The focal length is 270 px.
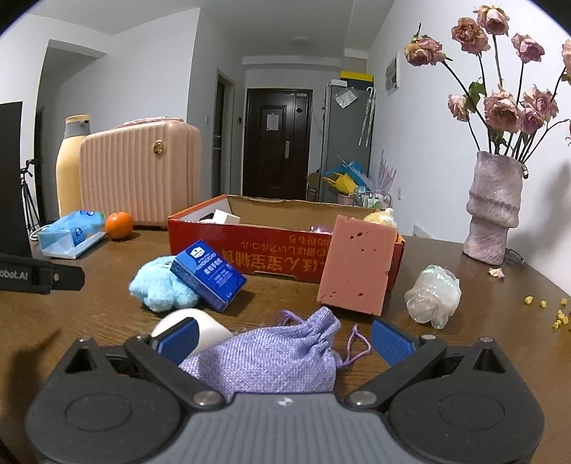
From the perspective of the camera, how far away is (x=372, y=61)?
2.537 meters

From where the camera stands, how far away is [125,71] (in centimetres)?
214.0

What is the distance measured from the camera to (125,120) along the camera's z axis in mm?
2378

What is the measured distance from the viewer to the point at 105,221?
18.26 inches

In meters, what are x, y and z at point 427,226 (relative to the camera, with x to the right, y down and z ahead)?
(0.760, -0.166, 1.279)

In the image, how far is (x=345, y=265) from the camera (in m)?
0.282

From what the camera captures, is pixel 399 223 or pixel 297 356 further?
pixel 399 223

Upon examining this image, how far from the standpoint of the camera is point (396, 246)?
1.027 feet

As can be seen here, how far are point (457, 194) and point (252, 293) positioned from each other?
1.064 m

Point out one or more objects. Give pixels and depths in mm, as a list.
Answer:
- purple drawstring pouch (271, 353): 149 mm

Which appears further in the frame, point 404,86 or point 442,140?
point 404,86

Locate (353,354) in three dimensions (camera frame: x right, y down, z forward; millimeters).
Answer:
(61, 89, 226)

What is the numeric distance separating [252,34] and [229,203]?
12.329ft

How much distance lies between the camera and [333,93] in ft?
8.442

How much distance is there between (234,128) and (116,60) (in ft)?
7.392

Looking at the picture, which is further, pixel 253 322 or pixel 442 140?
pixel 442 140

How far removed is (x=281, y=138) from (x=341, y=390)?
15.773 feet

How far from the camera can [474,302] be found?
12.50 inches
